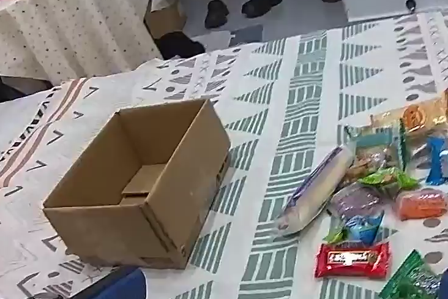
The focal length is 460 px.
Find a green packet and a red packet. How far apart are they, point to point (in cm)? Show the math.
Green packet: at (415, 285), depth ≈ 35.8 cm
Red packet: at (337, 260), depth ≈ 42.0 cm
Gap in the image plane ≈ 6.0 cm
Depth gap = 42.0 - 35.8 = 6.2 cm
Distance = √(gap in the image plane² + depth gap²) = √(6.0² + 6.2²) = 8.6 cm
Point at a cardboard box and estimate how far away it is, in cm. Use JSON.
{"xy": [156, 188], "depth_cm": 43.5}
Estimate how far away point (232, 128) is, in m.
0.687
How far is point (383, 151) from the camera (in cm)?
49.6
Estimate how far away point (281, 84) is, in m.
0.748
